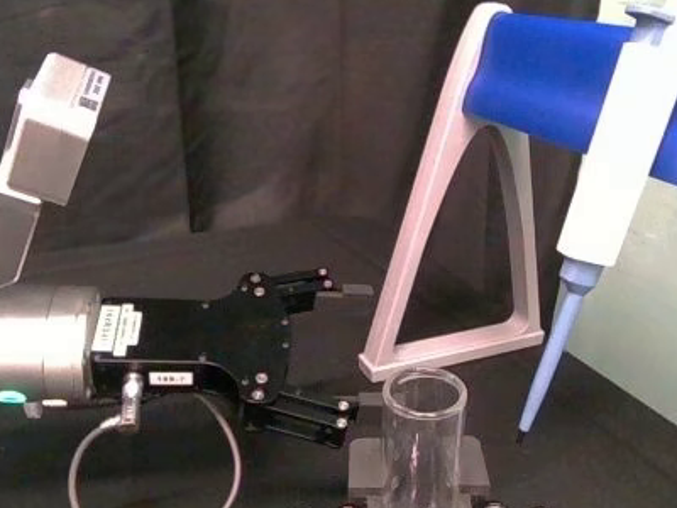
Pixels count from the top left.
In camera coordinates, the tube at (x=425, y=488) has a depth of 14.0 cm.
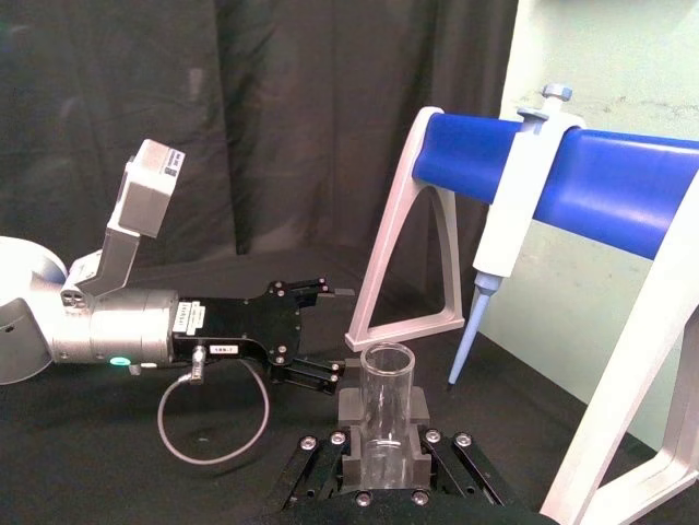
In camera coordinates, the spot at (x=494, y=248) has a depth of 31.2 cm.
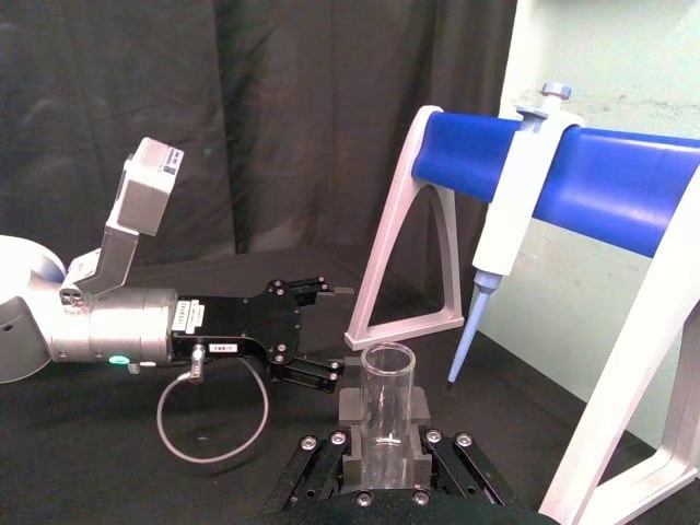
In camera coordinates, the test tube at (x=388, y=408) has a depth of 13.9 cm.
